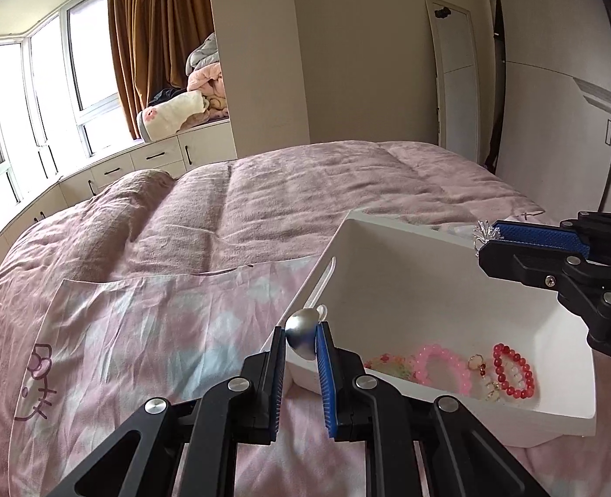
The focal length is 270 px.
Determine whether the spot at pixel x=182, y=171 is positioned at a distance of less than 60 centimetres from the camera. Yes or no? No
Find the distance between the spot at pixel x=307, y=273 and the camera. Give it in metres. 0.36
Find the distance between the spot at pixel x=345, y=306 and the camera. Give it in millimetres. 318
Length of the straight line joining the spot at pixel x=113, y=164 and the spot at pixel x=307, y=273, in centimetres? 178
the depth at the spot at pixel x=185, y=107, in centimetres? 133
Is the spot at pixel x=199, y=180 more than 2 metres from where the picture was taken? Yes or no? No
